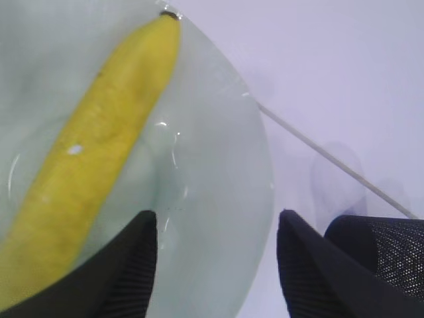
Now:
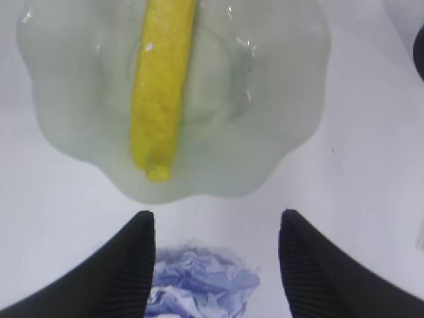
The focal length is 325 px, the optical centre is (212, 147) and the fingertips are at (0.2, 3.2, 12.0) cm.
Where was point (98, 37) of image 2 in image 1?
out of view
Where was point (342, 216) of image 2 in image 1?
out of view
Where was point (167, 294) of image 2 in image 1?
out of view
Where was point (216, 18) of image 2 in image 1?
[159, 133]
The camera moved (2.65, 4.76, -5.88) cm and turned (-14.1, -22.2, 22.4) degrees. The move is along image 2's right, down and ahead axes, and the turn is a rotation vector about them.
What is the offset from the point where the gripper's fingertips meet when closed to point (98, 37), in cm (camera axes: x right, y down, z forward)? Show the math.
Same point in image 1: out of view, so can't triangulate
Depth ≈ 26.0 cm
Right of the camera = (x − centre x) × depth ÷ focal length = (98 − 212) × 26.0 ÷ 325 = -9.1 cm
Down from the camera = (y − centre y) × depth ÷ focal length = (37 − 147) × 26.0 ÷ 325 = -8.8 cm
Offset = (right, down, depth) − fingertips = (-9.1, -8.8, 26.0) − (0.2, 3.2, 12.0) = (-9.3, -12.0, 14.0) cm
Between the fingers? no
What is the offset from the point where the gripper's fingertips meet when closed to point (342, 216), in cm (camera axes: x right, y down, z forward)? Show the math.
Same point in image 1: out of view, so can't triangulate
Depth ≈ 30.0 cm
Right of the camera = (x − centre x) × depth ÷ focal length = (342 − 212) × 30.0 ÷ 325 = 12.0 cm
Down from the camera = (y − centre y) × depth ÷ focal length = (216 − 147) × 30.0 ÷ 325 = 6.4 cm
Offset = (right, down, depth) − fingertips = (12.0, 6.4, 30.0) − (0.2, 3.2, 12.0) = (11.8, 3.2, 18.0) cm
Between the fingers? no
